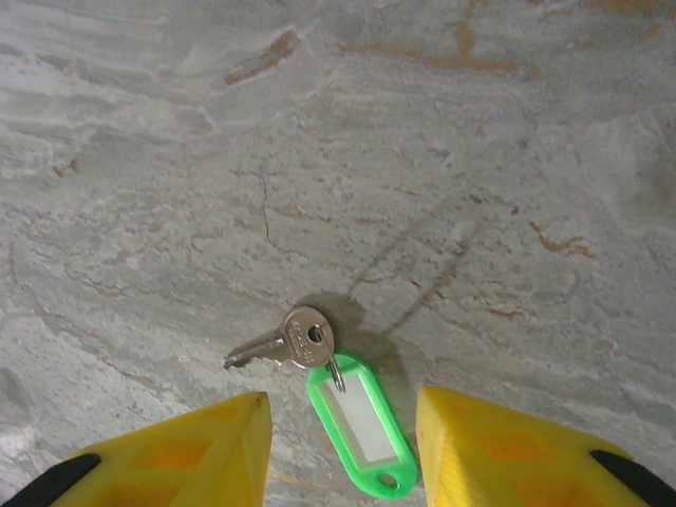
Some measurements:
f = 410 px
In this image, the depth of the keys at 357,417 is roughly 124 mm.
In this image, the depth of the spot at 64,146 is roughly 138 mm.
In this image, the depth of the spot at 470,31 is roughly 94 mm.
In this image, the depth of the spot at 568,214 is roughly 95 mm.
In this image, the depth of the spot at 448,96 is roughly 98 mm.
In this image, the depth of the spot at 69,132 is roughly 136 mm.
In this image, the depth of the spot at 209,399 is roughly 141 mm.
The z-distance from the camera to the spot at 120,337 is 148 mm.
